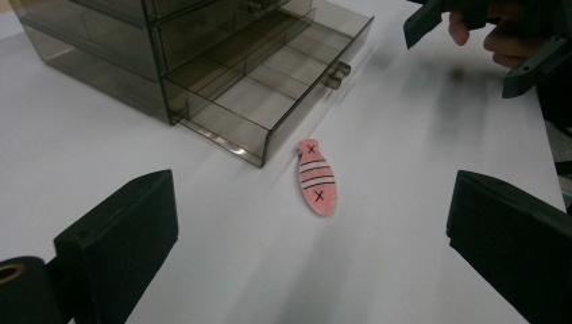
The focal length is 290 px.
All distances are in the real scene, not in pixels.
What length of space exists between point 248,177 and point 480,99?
247mm

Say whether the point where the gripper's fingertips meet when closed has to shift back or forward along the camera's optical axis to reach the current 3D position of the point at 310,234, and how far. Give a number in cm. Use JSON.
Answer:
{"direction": "forward", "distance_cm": 5.4}

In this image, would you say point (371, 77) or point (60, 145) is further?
point (371, 77)

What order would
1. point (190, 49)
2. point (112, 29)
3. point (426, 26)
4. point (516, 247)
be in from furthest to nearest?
point (426, 26), point (190, 49), point (112, 29), point (516, 247)

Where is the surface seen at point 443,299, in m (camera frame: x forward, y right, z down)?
(0.153, 0.083, 0.072)

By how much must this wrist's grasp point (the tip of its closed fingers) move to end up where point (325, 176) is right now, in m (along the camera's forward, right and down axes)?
(0.075, 0.016, 0.001)

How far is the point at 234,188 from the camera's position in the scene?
180 mm

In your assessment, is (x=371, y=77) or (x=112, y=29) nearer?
(x=112, y=29)

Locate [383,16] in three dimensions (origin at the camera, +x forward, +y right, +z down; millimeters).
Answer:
(383, 128, -191)

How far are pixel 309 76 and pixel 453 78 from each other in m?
0.16

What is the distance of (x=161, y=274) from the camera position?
0.464 ft

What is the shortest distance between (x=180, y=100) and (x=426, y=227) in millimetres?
177

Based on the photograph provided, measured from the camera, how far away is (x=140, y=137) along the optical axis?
0.20 meters

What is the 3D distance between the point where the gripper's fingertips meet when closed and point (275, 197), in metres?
0.07

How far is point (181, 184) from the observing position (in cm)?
17.6

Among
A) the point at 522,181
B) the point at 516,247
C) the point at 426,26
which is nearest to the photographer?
the point at 516,247

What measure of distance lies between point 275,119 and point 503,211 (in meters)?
0.17

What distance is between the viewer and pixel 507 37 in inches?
10.22

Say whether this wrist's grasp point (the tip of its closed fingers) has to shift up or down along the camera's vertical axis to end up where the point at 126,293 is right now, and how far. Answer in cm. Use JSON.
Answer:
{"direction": "down", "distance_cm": 2.3}

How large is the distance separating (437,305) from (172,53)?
0.672 feet

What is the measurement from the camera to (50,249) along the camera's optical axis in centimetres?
14.2

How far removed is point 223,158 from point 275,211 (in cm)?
5.1

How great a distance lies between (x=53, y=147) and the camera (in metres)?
0.18

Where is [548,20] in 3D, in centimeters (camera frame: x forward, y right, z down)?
(23.5, 21.1, -11.4)

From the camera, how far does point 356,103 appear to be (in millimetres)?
253

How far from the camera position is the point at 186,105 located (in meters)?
0.20

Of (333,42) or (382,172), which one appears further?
(333,42)
